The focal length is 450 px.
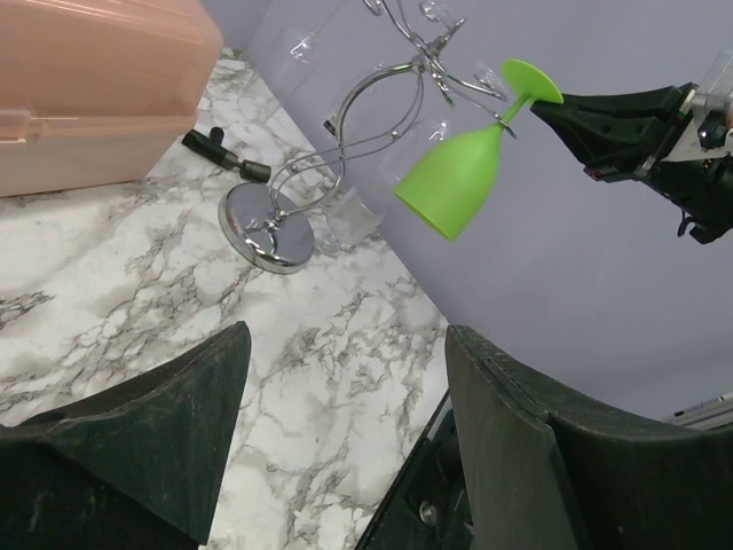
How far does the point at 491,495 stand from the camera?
9.7 centimetres

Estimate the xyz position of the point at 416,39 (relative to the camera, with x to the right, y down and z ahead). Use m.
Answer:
(0.048, -0.248, 0.460)

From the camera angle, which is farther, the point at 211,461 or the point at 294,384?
the point at 294,384

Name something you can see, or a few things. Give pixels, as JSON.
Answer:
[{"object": "glass", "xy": [452, 177]}]

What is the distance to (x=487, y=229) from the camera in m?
0.795

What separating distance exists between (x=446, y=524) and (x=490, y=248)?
45.3cm

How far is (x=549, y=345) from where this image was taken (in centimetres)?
81.4

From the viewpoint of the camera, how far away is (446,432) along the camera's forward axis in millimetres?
664

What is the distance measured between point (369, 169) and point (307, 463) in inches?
21.77

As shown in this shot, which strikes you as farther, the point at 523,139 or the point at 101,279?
the point at 523,139

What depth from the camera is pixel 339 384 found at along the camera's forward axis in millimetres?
584

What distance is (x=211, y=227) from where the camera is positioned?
577mm

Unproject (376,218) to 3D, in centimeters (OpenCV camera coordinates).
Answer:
(1.0, -9.0, 65.3)

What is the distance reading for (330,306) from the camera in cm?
65.2

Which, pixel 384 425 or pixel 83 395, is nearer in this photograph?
pixel 83 395

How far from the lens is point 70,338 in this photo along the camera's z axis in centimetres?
39.4

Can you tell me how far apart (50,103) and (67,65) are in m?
0.035

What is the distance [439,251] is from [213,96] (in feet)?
1.557
